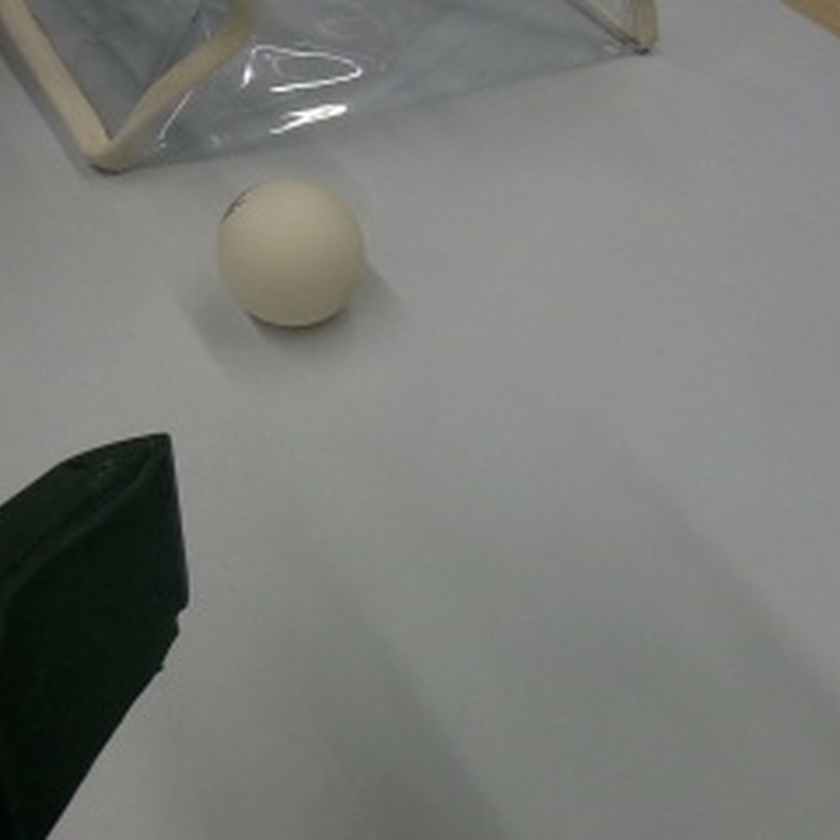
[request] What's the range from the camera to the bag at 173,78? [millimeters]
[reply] 236 mm
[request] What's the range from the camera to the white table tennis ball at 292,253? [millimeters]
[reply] 194 mm
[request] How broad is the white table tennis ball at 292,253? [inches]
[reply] 1.5 in
